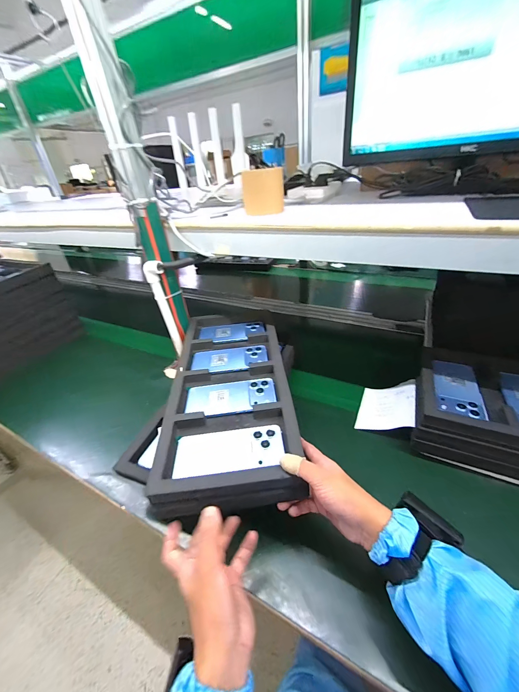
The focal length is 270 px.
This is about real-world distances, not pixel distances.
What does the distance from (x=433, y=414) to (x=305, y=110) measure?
44.20 inches

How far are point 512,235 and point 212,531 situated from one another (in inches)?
19.36

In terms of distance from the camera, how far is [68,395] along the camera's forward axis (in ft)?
3.12

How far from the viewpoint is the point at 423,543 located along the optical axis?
296mm

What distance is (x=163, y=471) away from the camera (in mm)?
382

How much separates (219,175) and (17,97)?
1.94m

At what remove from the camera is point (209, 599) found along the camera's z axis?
26.4 cm

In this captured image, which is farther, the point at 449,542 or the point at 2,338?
the point at 2,338

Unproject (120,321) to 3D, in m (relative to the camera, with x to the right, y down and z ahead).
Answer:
(-1.146, -0.205, 2.254)

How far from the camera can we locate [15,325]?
0.81 m

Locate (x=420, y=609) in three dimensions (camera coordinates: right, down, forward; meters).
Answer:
(0.161, 0.263, 0.273)

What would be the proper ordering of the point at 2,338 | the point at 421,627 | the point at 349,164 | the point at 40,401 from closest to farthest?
the point at 421,627
the point at 349,164
the point at 2,338
the point at 40,401

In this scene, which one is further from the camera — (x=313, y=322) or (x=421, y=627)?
(x=313, y=322)

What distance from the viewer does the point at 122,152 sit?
0.49m

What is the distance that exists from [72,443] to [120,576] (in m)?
0.52

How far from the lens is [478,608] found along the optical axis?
24.9cm

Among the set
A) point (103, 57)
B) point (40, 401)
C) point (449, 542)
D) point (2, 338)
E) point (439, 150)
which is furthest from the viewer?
point (40, 401)

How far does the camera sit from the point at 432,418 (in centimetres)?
46.2

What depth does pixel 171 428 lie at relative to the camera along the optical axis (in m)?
0.43

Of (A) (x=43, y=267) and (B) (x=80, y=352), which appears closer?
(A) (x=43, y=267)

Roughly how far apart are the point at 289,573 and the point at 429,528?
21.6 centimetres

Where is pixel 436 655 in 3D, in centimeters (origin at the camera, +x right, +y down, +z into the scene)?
(16.9, 29.5, 26.1)

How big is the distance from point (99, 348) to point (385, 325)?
99.1 cm
